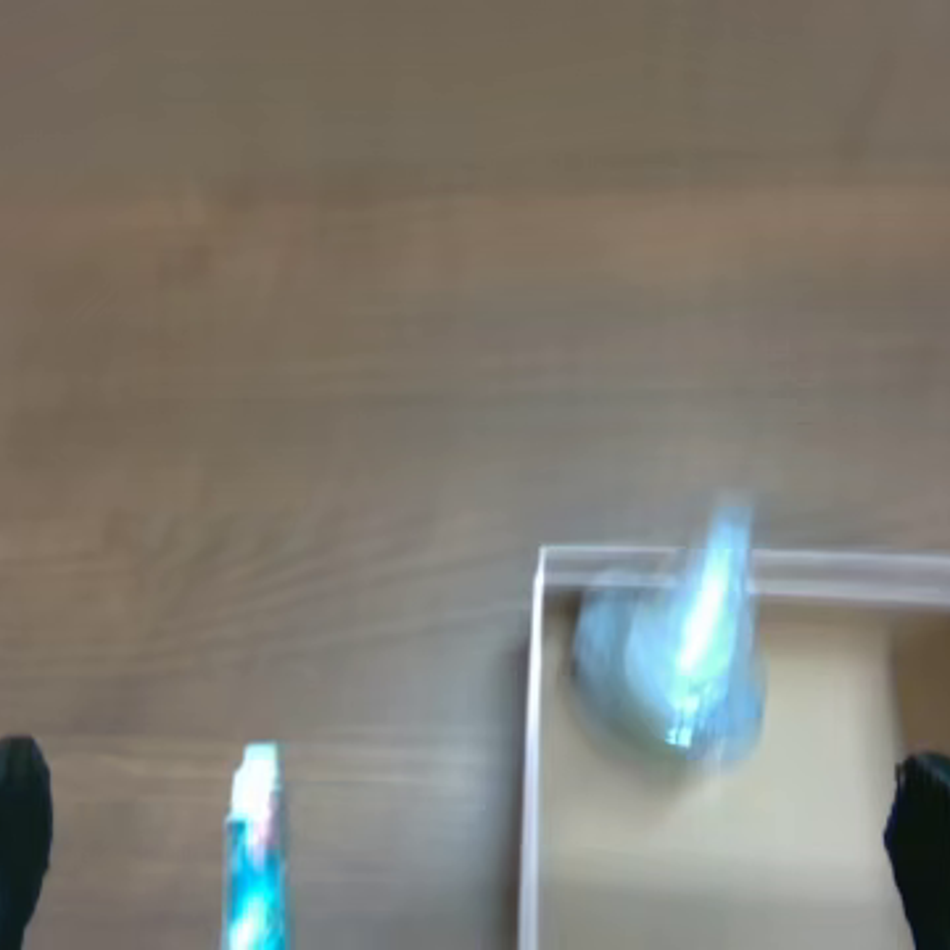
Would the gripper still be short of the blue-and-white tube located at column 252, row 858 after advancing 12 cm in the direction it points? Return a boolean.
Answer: true
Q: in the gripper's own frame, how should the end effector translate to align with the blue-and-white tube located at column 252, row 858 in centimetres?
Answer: 10.7 left, 26.7 down
